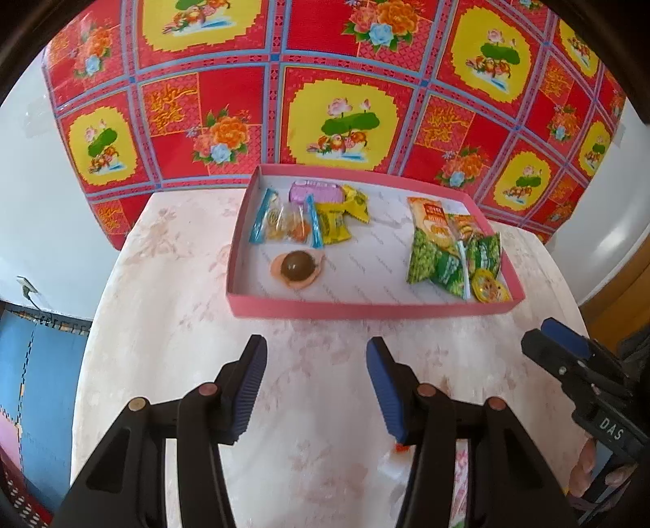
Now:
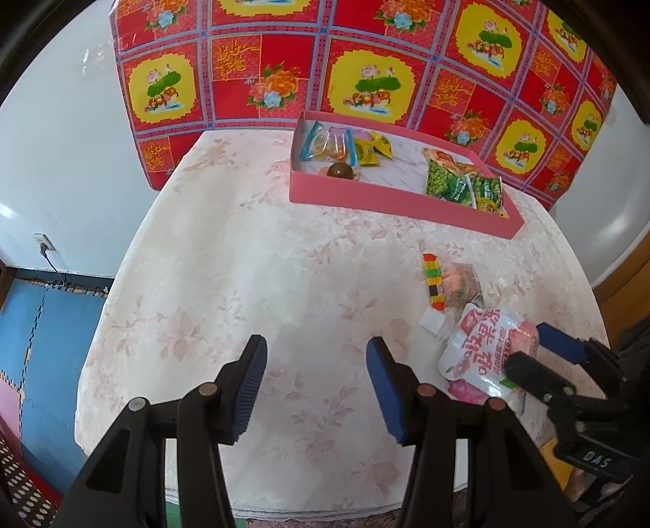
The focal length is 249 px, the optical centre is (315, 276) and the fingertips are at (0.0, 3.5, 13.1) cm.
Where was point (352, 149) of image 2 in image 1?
[314, 225]
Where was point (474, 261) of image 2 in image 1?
[459, 366]
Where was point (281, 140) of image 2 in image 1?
[233, 208]
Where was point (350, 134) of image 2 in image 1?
[312, 202]
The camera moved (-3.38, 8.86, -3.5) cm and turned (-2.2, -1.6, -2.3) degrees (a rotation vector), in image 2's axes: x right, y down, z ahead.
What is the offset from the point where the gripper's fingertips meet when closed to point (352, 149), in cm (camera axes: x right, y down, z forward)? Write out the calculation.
Match in image 1: (314, 225)
Lens distortion: too large to triangulate
Estimated depth ≈ 25.4 cm
Right of the camera ≈ 4.2 cm
Down from the camera ≈ -14.4 cm
From the fingertips = (right, down, depth) − fingertips = (4.2, -14.4, 25.4) − (0.0, 3.5, 13.1) = (4.2, -17.9, 12.3) cm
Is that point where the fingertips would close? no
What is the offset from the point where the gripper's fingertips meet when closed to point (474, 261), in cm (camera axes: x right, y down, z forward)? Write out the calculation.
Match in image 1: (459, 366)
Lens distortion: too large to triangulate
Estimated depth ≈ 21.1 cm
Right of the camera ≈ 15.8 cm
Down from the camera ≈ -1.6 cm
From the fingertips = (right, down, depth) − fingertips = (15.8, -1.6, 21.1) − (0.0, 3.5, 13.1) = (15.8, -5.1, 8.0) cm
Is that point where the fingertips would close? no
